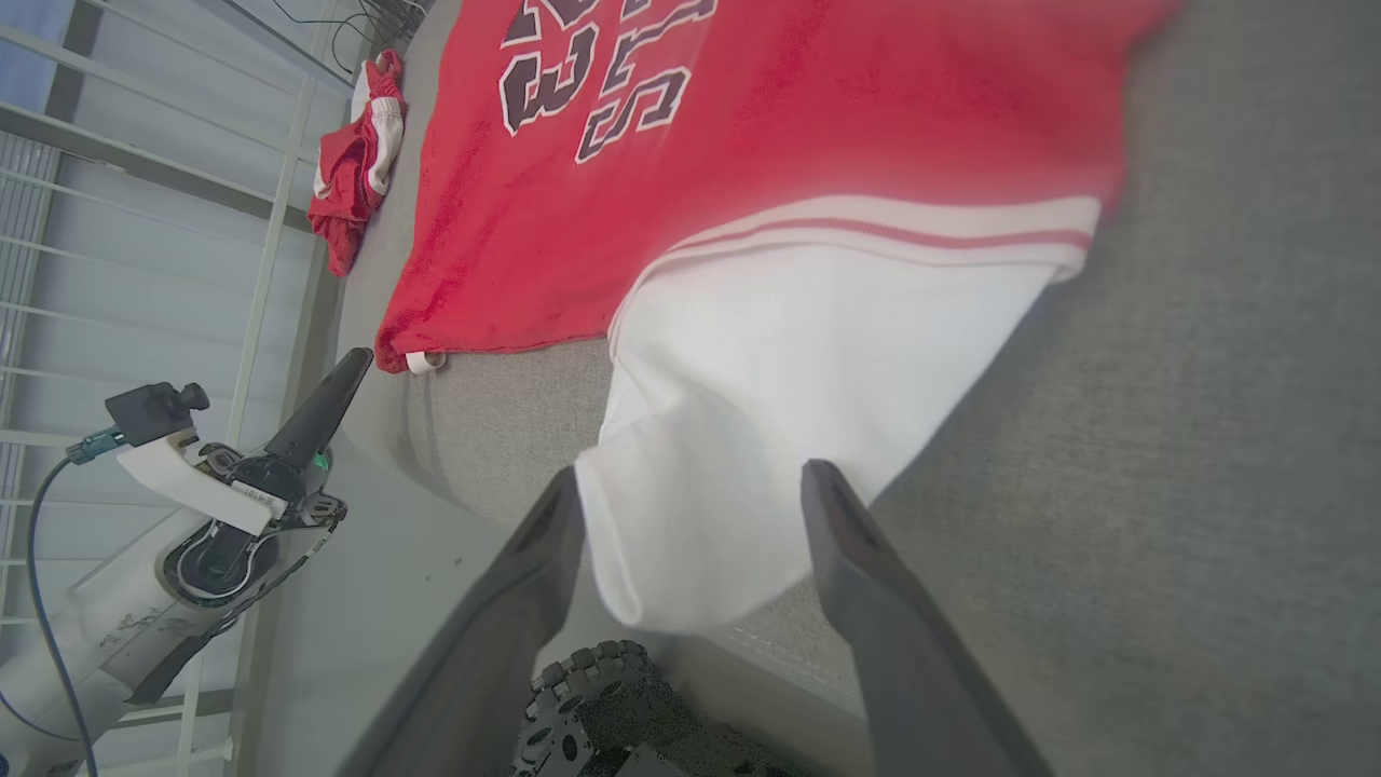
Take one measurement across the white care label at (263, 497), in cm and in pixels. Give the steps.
Actual size: about 3.1 cm
Edge pixels: (241, 481), (283, 513)
Size in pixels = sqrt((283 - 241)^2 + (513 - 481)^2) = 53 px
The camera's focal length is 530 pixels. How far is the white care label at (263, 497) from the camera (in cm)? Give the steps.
Depth = focal length * actual size / size in pixels = 530 * 3.1 / 53 = 31.0 cm
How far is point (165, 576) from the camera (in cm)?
28.8
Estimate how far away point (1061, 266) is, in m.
0.11
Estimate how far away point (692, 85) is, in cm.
19.5
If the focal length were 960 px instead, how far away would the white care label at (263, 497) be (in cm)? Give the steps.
Depth = focal length * actual size / size in pixels = 960 * 3.1 / 53 = 56.2 cm
